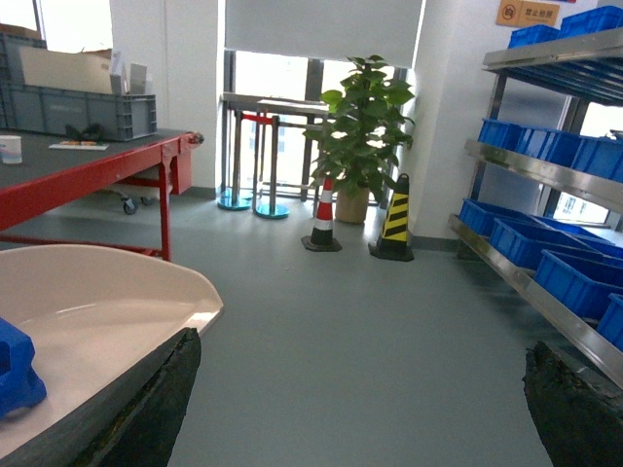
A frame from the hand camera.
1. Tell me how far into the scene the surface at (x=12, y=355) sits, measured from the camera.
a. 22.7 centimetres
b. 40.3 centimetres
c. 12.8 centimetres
a.
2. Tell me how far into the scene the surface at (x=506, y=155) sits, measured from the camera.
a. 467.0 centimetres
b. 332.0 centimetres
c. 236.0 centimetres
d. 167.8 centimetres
c.
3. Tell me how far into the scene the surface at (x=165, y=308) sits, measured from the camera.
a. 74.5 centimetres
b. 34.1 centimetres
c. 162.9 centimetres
b.
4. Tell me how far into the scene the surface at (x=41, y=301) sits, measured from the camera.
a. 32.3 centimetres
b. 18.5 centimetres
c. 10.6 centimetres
a.
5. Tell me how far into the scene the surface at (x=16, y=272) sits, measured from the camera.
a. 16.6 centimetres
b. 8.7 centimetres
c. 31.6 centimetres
c.
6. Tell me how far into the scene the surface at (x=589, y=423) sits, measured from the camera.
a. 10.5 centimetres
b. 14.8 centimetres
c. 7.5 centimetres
c.
